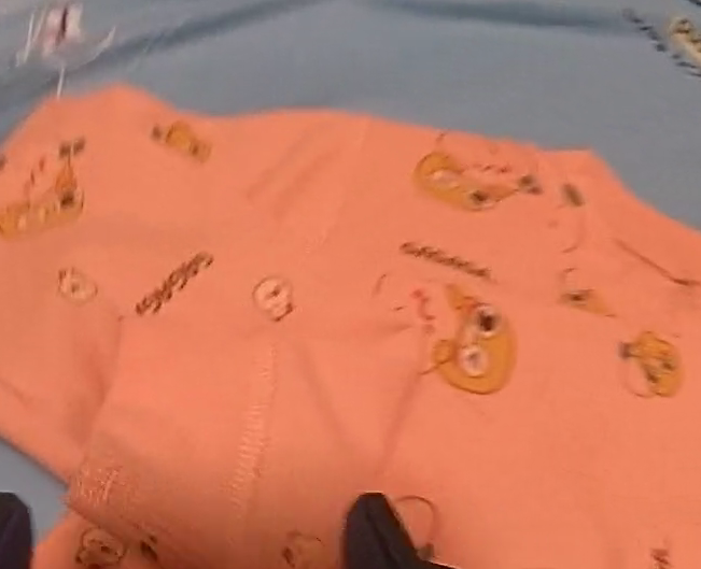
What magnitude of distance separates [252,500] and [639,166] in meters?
0.231

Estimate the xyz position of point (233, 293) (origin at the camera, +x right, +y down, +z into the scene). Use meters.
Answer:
(-0.034, 0.002, 0.189)

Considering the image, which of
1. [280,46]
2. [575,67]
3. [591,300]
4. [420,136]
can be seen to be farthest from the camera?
[575,67]

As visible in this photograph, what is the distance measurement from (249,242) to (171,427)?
0.079 metres

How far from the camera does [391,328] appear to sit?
0.668 feet

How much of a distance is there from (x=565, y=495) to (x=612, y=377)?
0.146 feet

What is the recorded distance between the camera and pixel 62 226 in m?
0.213

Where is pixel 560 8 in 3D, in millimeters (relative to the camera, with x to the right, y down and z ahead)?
(123, -152, 336)

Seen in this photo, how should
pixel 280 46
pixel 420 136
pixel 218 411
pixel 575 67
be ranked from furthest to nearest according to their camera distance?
pixel 575 67 → pixel 280 46 → pixel 420 136 → pixel 218 411

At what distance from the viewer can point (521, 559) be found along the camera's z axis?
0.557 ft

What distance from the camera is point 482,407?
19.6 cm

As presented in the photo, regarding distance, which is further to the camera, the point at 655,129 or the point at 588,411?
the point at 655,129

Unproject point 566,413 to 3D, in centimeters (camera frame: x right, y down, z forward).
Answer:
(6.8, 3.8, 19.6)

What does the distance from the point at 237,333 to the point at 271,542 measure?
0.057m

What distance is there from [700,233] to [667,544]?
5.67 inches

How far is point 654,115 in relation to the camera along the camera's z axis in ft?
1.019

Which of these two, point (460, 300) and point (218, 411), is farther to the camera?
point (460, 300)

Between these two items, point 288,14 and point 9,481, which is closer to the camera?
point 9,481

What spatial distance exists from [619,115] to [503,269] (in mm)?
133

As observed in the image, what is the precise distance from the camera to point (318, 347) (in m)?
0.186

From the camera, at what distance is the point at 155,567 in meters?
0.154

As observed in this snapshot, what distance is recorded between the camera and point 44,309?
0.189 meters

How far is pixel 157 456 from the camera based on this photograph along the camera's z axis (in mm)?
151
